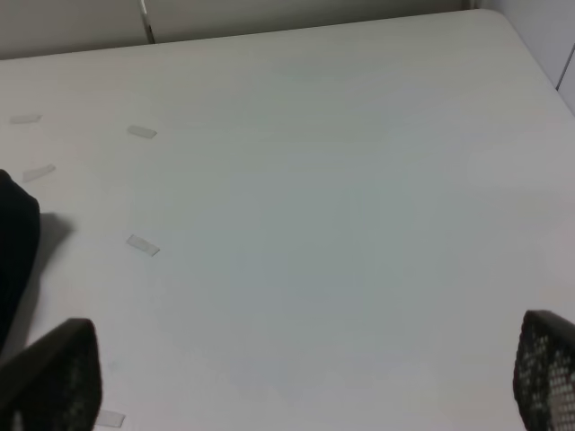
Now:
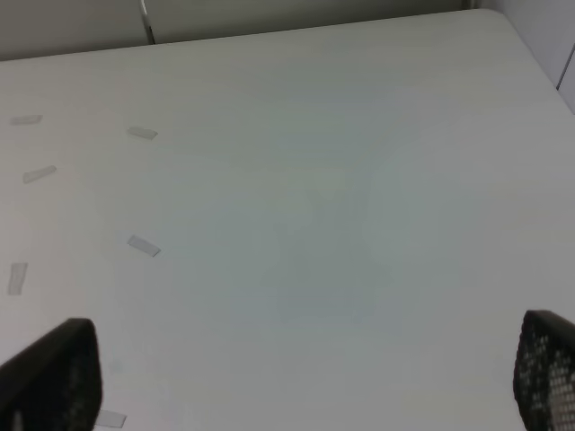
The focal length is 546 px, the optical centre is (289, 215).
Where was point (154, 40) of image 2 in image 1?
[154, 40]
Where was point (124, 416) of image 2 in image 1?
[123, 415]
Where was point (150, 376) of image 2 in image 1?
[150, 376]
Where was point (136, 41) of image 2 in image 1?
[135, 40]
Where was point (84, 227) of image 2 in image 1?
[84, 226]
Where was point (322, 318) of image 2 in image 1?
[323, 317]
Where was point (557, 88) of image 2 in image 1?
[556, 88]
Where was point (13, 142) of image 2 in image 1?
[12, 141]
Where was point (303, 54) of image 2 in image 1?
[302, 53]
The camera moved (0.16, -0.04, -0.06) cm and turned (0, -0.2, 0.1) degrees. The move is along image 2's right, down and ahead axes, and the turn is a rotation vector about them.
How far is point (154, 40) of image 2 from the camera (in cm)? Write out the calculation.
Match in image 1: (154, 40)
Lens distortion: small
Corrected for the turn = (154, 40) rotated by (0, 0.2, -0.1) degrees = (156, 40)
Parallax in x = 156 - 154 = 2 px, too small to triangulate
Estimated depth ~ 70.2 cm
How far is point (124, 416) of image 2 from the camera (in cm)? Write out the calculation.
Match in image 1: (123, 415)
Lens distortion: small
Corrected for the turn = (123, 415) rotated by (0, 0.2, -0.1) degrees = (125, 415)
Parallax in x = 125 - 124 = 1 px, too small to triangulate
Estimated depth ~ 37.7 cm
